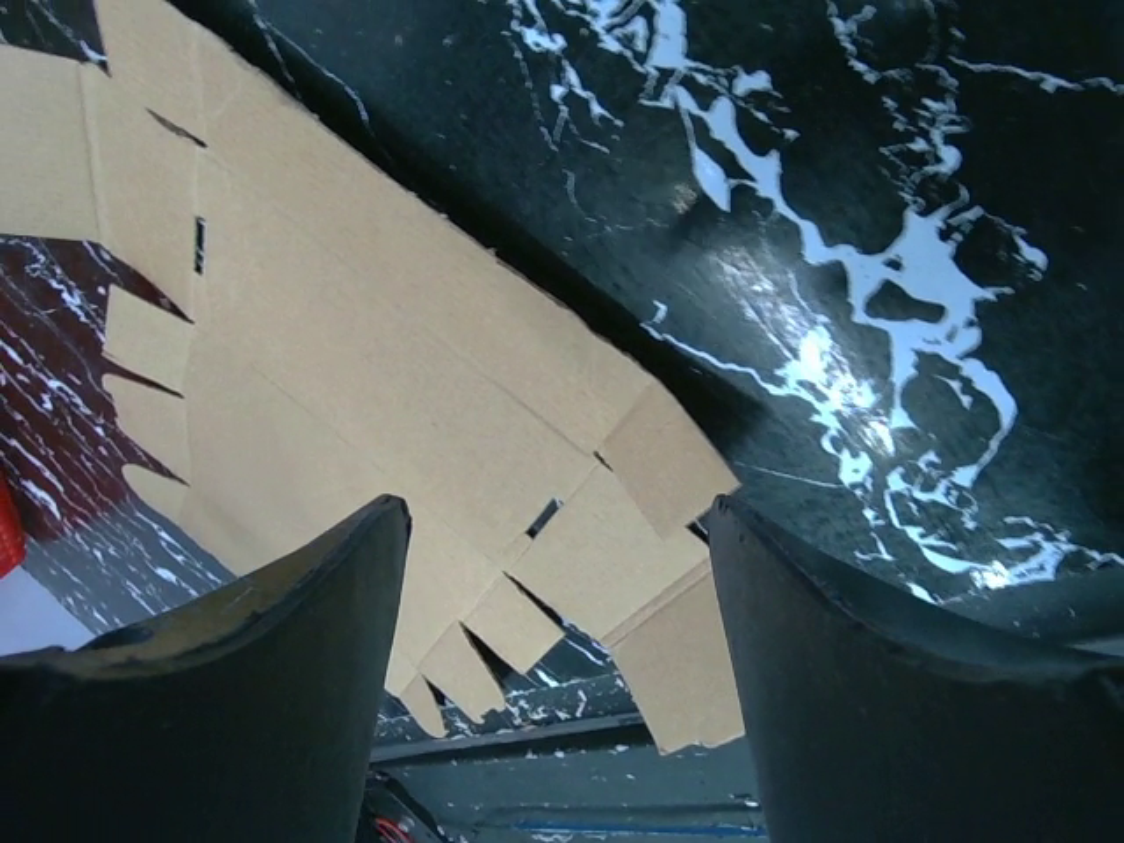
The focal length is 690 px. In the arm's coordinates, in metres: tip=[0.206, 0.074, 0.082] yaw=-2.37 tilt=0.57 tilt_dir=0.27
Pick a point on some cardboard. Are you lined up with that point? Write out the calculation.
Cardboard: pixel (357, 355)
Where the gripper would land: (686, 368)
Gap right in the image ≈ -0.131 m
Gap up in the image ≈ -0.027 m
Image right, in the arm's axes = (cos(yaw), sin(yaw)) = (cos(-2.37), sin(-2.37)) = (-0.717, -0.697)
Image up, in the arm's axes = (-sin(yaw), cos(yaw)) = (0.697, -0.717)
Move = gap right × image right + gap up × image up = -0.131 × (-0.717, -0.697) + (-0.027) × (0.697, -0.717) = (0.075, 0.111) m
Target = tip + move = (0.206, 0.074) + (0.075, 0.111) = (0.281, 0.185) m
Distance to move = √(0.075² + 0.111²) = 0.134 m
Lined up (within 0.02 m)? 0.134 ≥ 0.02, so no
